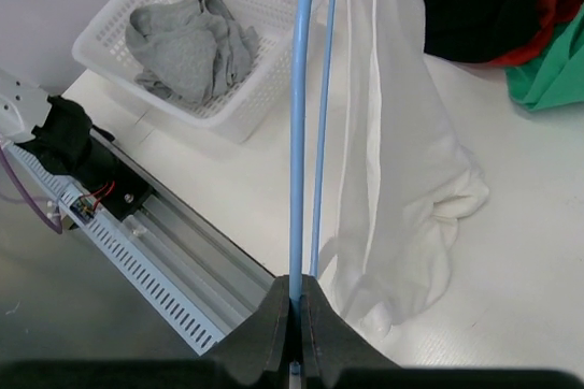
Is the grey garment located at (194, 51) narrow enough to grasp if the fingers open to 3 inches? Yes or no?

no

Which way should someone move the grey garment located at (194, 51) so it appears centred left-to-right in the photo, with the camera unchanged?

right

